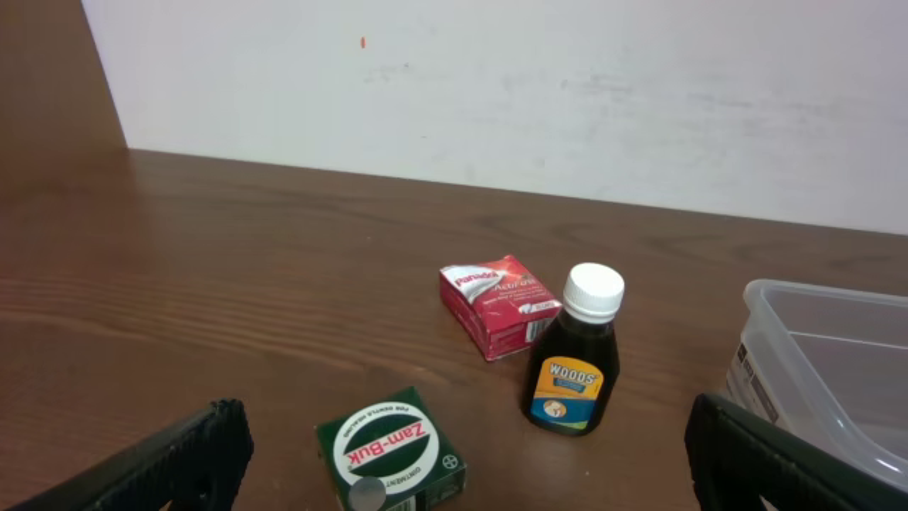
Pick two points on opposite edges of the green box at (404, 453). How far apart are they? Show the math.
Physical span ≈ 6.1 cm
Edges: (335, 483), (445, 437)
Span in the image = √((445 − 335)² + (483 − 437)²) = 119 px
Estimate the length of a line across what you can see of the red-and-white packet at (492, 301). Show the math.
Physical span ≈ 7.0 cm
Edges: (462, 324), (530, 274)
Span in the image = √((530 − 462)² + (324 − 274)²) = 84 px
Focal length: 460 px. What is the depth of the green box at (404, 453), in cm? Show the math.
Distance = focal length × physical span / span in the image = 460 × 6.1 / 119 = 23.6 cm
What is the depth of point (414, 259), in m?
0.456
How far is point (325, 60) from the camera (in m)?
0.555
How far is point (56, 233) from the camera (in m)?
0.453
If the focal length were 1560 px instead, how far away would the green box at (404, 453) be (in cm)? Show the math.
Distance = focal length × physical span / span in the image = 1560 × 6.1 / 119 = 80.0 cm
